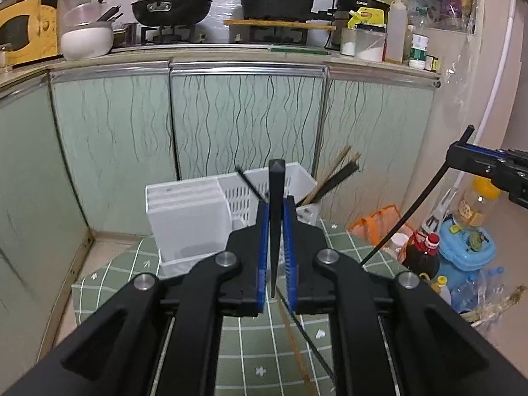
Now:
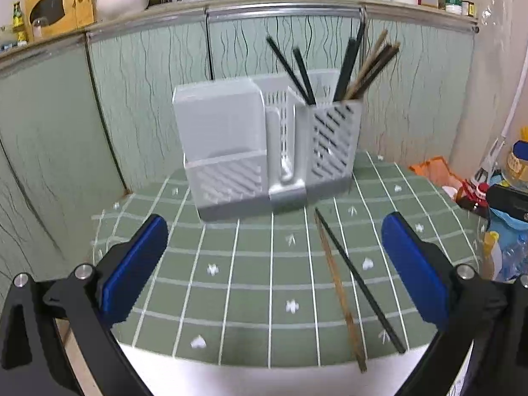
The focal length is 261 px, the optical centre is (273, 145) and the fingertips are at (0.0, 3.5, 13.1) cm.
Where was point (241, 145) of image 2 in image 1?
[209, 240]
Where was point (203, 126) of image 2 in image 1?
[174, 228]
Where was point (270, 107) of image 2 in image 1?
[235, 212]
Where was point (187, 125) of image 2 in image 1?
[159, 227]
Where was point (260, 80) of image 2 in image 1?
[225, 179]
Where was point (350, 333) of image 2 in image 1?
[308, 390]
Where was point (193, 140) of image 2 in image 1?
[166, 238]
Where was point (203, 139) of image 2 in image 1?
[175, 237]
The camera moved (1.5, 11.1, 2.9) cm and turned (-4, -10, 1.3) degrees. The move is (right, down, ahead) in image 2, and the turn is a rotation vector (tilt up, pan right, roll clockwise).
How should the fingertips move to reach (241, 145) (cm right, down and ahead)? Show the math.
Same point in image 1: (209, 240)
Lens distortion: too large to triangulate
Depth ≈ 32.2 cm
Right of the camera = (x − centre x) × depth ÷ focal length = (241 − 273) × 32.2 ÷ 261 = -3.9 cm
Down from the camera = (y − centre y) × depth ÷ focal length = (145 − 145) × 32.2 ÷ 261 = 0.0 cm
Offset = (right, down, depth) − fingertips = (-3.9, 0.0, 32.2) − (0.0, 3.5, 13.1) = (-3.9, -3.5, 19.1) cm
If I closed now, would that point be between the fingertips? no
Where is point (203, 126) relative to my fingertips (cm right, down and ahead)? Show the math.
Same point in image 1: (174, 228)
Lens distortion: too large to triangulate
Depth ≈ 30.5 cm
Right of the camera ≈ -8.4 cm
Down from the camera ≈ -2.3 cm
Offset = (right, down, depth) − fingertips = (-8.4, -2.3, 30.5) − (0.0, 3.5, 13.1) = (-8.4, -5.8, 17.4) cm
If I closed now, would that point be between the fingertips? no
